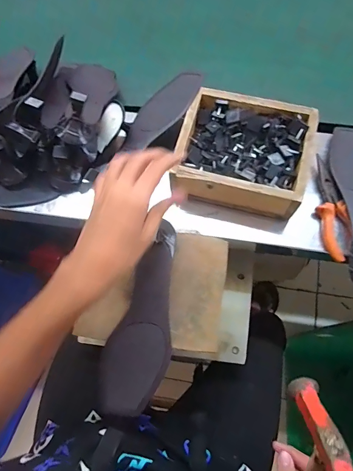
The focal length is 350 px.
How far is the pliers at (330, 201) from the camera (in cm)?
49.4
